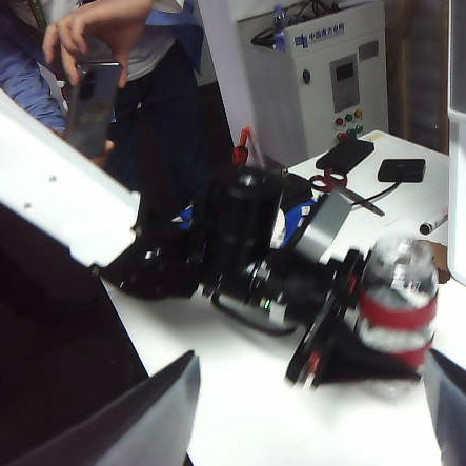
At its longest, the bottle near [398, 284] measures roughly 97 mm.
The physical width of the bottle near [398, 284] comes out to 59 mm.
